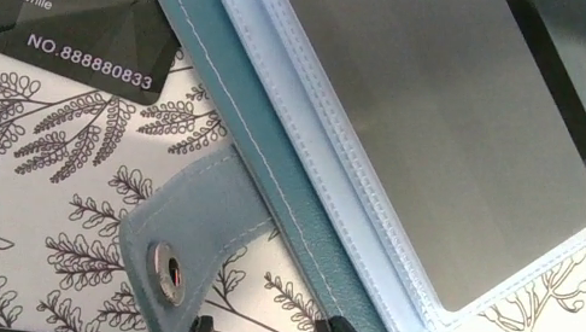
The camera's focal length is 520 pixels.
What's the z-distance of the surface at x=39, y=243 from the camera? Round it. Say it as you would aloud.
Four inches.
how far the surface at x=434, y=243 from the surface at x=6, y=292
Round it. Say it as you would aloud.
Four inches.
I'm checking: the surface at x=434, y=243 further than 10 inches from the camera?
No.
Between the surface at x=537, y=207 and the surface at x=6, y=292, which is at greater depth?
The surface at x=537, y=207.
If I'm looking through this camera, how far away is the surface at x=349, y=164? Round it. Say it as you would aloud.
Four inches.
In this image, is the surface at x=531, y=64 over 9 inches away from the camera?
No.
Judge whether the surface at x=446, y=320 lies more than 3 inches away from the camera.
Yes.
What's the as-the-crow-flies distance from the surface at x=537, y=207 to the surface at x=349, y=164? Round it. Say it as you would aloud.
Two inches.
